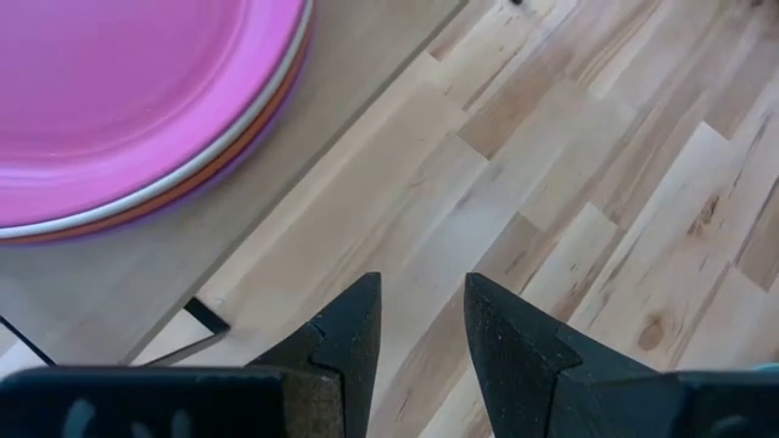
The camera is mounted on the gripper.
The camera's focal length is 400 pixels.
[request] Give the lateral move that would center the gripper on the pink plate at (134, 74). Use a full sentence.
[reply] The arm's lateral step to align the jaws with the pink plate at (134, 74) is 4.1 in left.
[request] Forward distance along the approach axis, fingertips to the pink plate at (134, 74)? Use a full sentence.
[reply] The forward distance from the fingertips along the tool axis to the pink plate at (134, 74) is 2.2 in.
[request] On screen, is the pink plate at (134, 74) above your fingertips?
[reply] Yes.
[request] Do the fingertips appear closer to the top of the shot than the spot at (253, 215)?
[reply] No.
